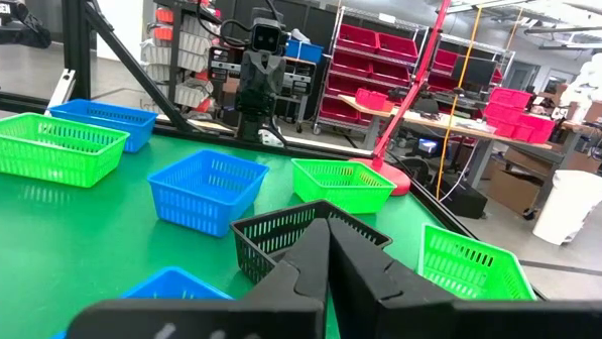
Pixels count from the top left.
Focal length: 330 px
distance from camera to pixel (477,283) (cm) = 41
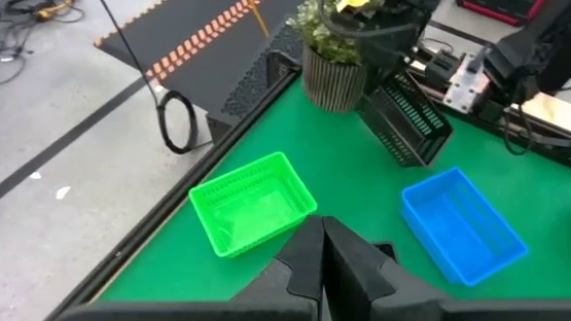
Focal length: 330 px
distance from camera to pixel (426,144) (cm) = 55
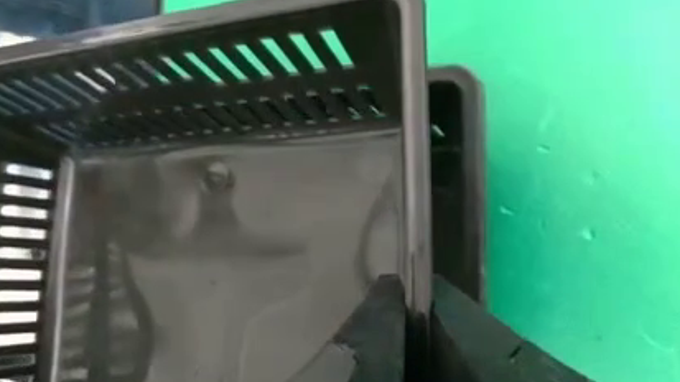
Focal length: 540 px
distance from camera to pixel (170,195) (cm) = 19
